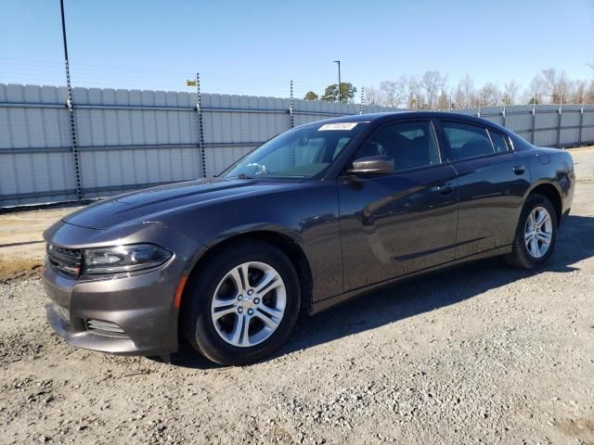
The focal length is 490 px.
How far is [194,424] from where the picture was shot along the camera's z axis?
245 cm

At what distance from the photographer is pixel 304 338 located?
347 cm

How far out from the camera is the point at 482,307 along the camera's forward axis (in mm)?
3984

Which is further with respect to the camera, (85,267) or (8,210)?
(8,210)

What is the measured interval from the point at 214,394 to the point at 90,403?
2.20ft

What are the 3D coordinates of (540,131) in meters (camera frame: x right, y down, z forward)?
(13.44, -5.04, 27.19)

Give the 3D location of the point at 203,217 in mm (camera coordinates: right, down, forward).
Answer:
(-552, -30, 2920)

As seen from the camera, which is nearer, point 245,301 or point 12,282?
point 245,301

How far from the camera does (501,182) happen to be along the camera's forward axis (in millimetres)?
4547

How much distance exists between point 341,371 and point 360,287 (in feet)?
2.51

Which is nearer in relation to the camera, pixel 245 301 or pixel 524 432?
pixel 524 432

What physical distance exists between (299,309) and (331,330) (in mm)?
436

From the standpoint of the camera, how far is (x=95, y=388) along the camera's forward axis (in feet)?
9.32

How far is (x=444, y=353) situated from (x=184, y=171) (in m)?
11.5

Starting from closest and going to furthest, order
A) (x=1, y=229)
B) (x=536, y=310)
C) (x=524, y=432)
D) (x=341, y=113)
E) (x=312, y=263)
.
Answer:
(x=524, y=432)
(x=312, y=263)
(x=536, y=310)
(x=1, y=229)
(x=341, y=113)

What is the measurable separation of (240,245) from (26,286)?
3086 mm

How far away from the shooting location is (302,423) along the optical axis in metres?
2.43

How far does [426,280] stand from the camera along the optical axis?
4777 millimetres

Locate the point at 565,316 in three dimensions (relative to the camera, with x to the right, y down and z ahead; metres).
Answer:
(2.04, 0.71, 3.74)

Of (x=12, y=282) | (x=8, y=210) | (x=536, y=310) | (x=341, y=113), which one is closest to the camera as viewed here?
(x=536, y=310)

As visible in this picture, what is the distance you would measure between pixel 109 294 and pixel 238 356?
0.86 m

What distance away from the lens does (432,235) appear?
3947mm

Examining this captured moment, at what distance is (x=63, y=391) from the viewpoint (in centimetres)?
282
